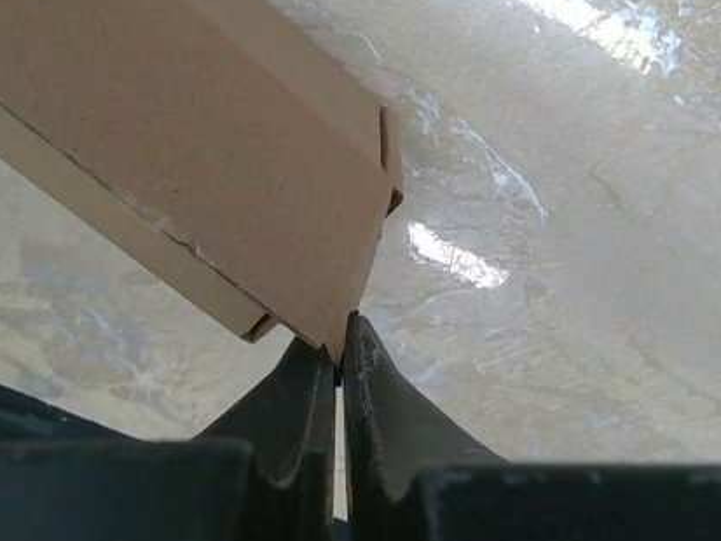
Question: Which one is deeper in the image, the spot at <617, 74> or the spot at <233, 42>?
Answer: the spot at <617, 74>

Question: Would you say the spot at <493, 239> is behind the spot at <611, 475>, depth-wise, from the camera's view? True or false?
Answer: true

Question: Checking: how far is the spot at <549, 248> from my camera right now? Roughly is fine.
Answer: approximately 26 centimetres

Question: For this image, determine the depth of the spot at <405, 138>. Roughly is fine.
Answer: approximately 24 centimetres

Question: Give me the range from the camera to the spot at <617, 208>. Roughly is fine.
Answer: approximately 25 centimetres

Question: Not the pixel distance, the real one: how far is the spot at <233, 42> from the spot at <617, 208>? Roughly is fine.
Answer: approximately 16 centimetres

